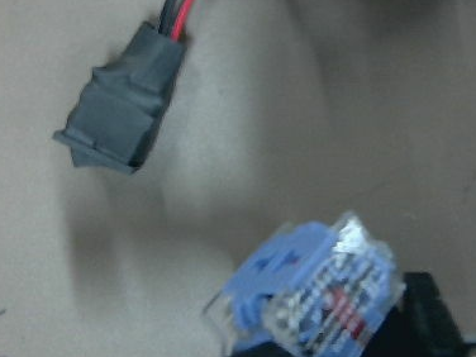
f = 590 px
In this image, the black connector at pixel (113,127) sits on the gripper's left.
